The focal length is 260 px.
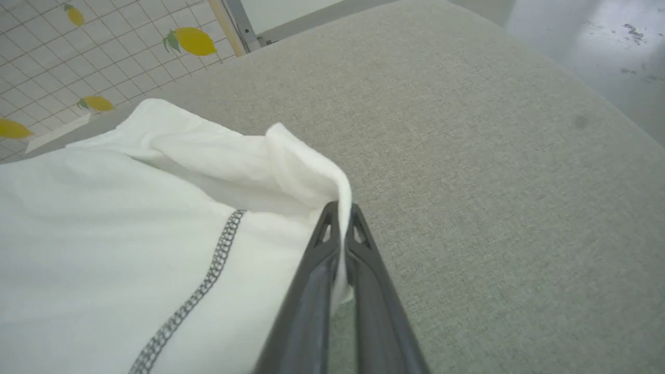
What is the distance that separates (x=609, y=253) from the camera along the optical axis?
139mm

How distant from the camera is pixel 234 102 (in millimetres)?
277

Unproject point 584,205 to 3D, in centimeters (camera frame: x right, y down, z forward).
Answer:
(15.7, 1.2, 15.6)

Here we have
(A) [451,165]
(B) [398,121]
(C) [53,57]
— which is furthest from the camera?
(C) [53,57]

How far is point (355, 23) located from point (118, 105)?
2.497ft

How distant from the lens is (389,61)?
0.271 meters

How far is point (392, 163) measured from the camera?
19.7 cm

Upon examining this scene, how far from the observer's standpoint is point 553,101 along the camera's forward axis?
0.205 metres

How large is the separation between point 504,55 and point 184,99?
1.145 ft

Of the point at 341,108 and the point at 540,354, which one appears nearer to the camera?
the point at 540,354

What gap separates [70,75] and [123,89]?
0.115 m

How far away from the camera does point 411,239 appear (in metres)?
0.165

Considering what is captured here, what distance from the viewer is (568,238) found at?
0.147 metres

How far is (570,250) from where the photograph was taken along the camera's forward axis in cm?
14.4

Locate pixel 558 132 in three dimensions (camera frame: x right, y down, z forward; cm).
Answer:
(17.0, -4.1, 19.0)

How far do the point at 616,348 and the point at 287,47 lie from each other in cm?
38.4

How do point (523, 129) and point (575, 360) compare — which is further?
point (523, 129)

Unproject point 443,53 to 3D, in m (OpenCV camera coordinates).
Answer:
(0.115, -0.139, 0.264)

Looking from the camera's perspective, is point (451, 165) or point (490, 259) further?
point (451, 165)

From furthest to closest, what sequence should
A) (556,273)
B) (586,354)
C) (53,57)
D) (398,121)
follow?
1. (53,57)
2. (398,121)
3. (556,273)
4. (586,354)

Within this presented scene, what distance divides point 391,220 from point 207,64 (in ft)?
2.545

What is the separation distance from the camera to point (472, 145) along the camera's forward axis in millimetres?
195

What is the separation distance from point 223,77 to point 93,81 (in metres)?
0.616
